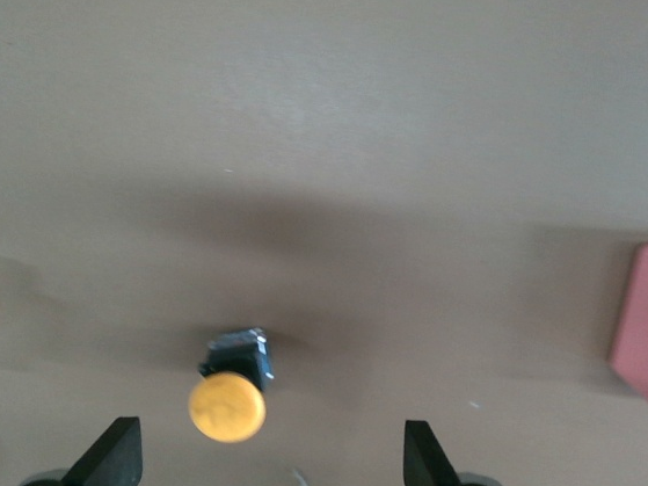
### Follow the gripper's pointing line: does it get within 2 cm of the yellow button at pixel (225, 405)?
nope

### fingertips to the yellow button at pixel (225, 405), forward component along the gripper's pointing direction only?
approx. 6.8 cm

